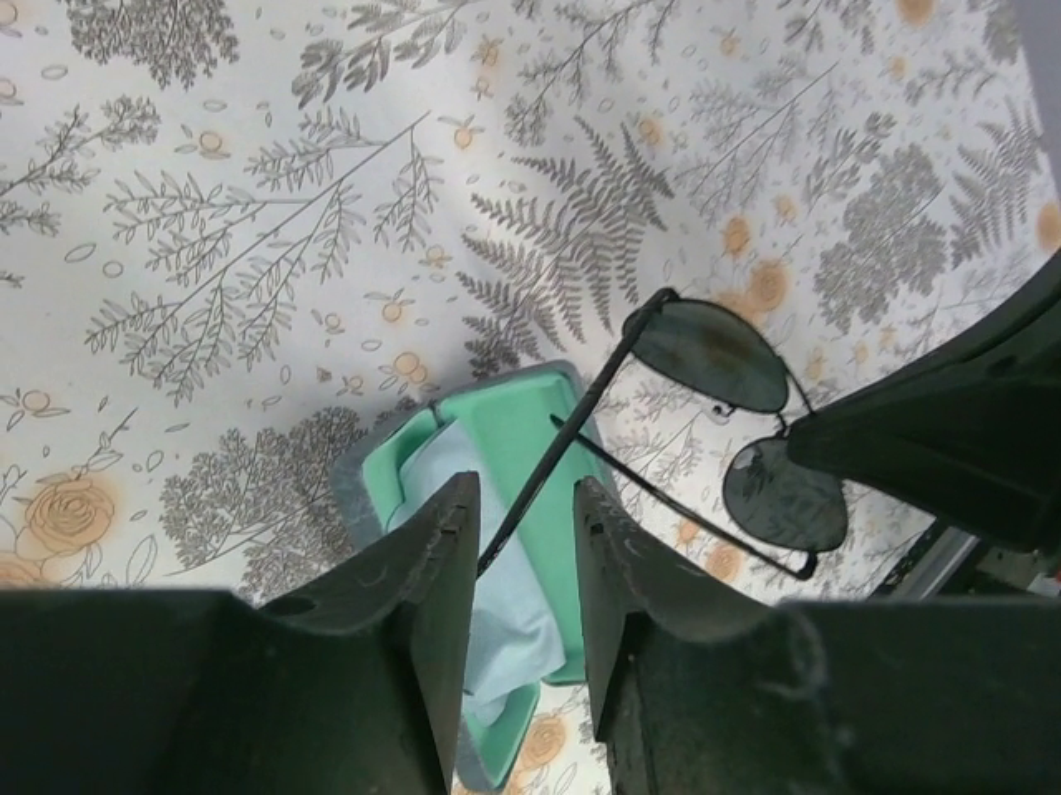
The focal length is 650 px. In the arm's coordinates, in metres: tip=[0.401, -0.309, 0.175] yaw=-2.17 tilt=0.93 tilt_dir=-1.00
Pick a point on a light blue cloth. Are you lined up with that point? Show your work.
Light blue cloth: at (514, 646)
Spot straight below the gripper: (385, 442)
Offset right in the picture ≈ 0.065 m
Offset up in the picture ≈ -0.099 m
Picture right, in the arm's axes = (cos(yaw), sin(yaw)) = (cos(-2.17), sin(-2.17)) = (-0.564, -0.826)
Picture up, in the arm's axes = (-sin(yaw), cos(yaw)) = (0.826, -0.564)
Move = offset right × picture right + offset up × picture up = 0.065 × (-0.564, -0.826) + (-0.099) × (0.826, -0.564) = (-0.118, 0.002) m
New position = tip + move = (0.401, -0.309) + (-0.118, 0.002) = (0.283, -0.307) m
Length of the move = √((-0.118)² + 0.002²) = 0.118 m
Lined up (within 0.02 m)? 0.118 ≥ 0.02, so no
